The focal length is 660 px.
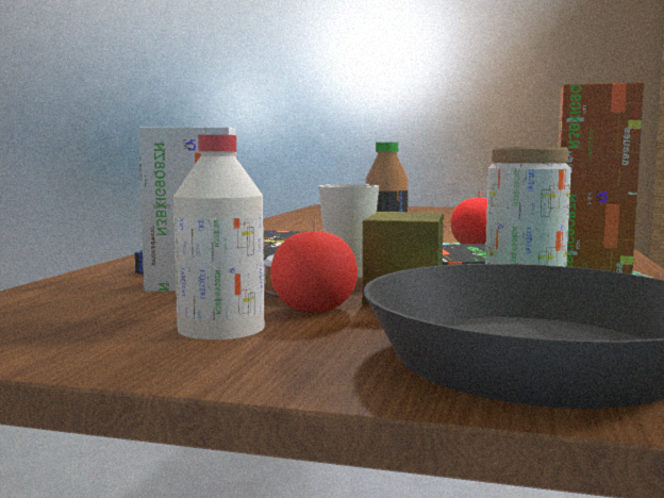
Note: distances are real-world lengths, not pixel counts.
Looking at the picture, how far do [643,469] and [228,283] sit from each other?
0.300 m

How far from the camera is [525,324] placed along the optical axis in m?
0.530

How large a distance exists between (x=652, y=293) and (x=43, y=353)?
0.450m

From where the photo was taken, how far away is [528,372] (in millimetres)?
357

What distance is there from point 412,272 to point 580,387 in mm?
204

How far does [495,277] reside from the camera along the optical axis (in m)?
0.565

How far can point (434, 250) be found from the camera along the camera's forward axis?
1.954 ft

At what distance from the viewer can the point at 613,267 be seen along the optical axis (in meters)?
0.665

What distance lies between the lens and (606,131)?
2.129 ft

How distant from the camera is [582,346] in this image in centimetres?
33.8

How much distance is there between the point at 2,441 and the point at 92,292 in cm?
151.6

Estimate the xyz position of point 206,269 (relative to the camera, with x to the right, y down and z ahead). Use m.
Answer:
(-0.094, 0.016, 0.494)

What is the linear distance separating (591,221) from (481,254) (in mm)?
186

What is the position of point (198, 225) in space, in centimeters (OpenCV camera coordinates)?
(-9.9, -1.8, 49.0)

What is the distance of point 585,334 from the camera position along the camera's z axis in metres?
0.500

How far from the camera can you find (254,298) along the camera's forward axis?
51.4cm

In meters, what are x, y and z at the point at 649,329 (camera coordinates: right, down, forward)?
(0.235, 0.059, 0.487)
